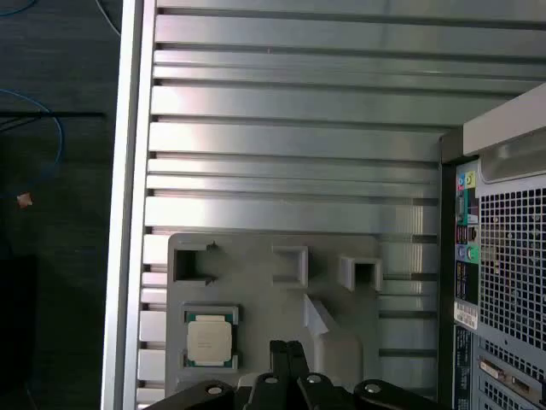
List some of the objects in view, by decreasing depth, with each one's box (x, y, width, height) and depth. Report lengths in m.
1. blue cable: [0, 89, 65, 110], 1.207 m
2. computer tower: [439, 86, 107, 324], 0.308 m

